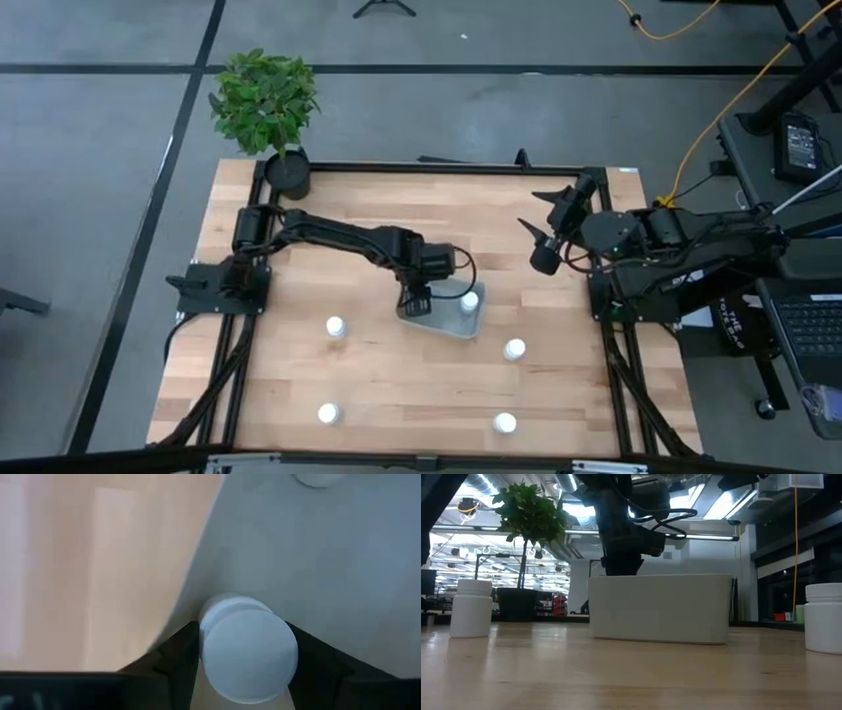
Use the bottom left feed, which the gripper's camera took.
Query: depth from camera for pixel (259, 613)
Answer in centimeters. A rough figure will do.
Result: The depth is 8 centimeters.
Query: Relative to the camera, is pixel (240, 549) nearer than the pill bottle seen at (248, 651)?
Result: Nope
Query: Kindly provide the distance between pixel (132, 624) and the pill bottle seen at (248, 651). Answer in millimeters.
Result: Best guess: 106 millimeters.
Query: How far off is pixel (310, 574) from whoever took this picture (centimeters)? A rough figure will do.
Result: Depth: 15 centimeters.
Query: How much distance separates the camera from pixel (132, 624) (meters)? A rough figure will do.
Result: Approximately 0.16 meters.
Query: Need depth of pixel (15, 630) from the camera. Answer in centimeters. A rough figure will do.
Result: 16 centimeters.
